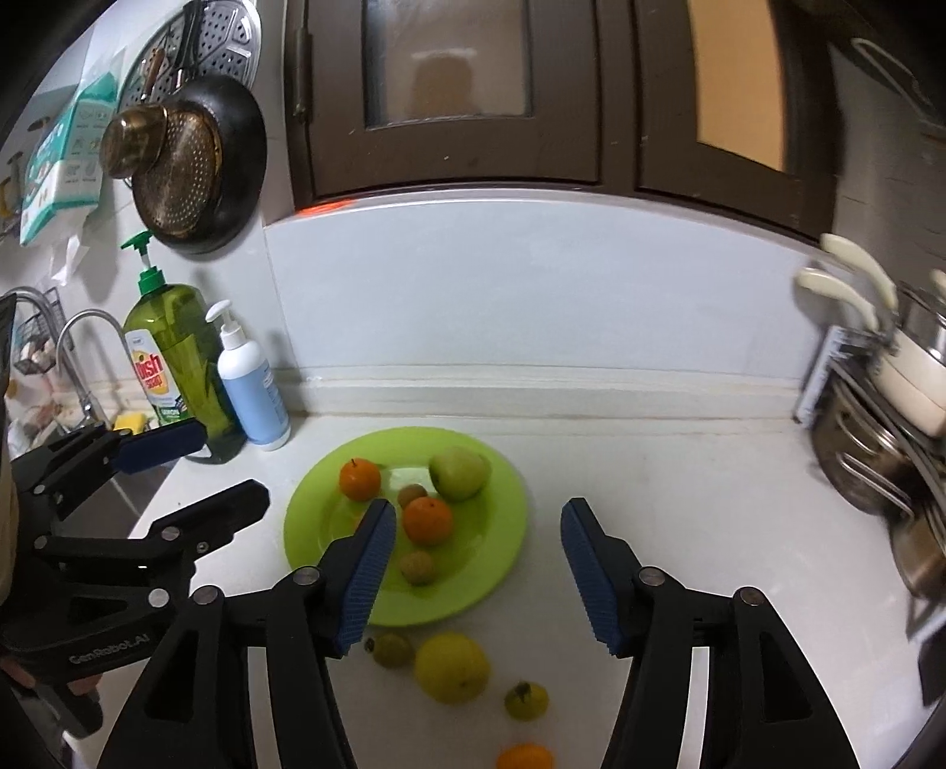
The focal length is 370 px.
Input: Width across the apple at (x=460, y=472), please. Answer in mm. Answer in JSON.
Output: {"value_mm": 54}
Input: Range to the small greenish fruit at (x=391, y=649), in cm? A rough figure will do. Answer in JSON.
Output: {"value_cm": 20}
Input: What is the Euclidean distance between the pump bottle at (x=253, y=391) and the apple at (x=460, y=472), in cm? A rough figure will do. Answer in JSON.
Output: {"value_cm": 24}
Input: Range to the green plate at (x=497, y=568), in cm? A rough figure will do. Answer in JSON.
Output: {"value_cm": 26}
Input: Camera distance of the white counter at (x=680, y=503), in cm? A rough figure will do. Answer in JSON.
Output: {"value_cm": 32}
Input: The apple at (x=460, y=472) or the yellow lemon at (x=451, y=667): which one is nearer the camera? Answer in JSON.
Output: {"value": "yellow lemon"}
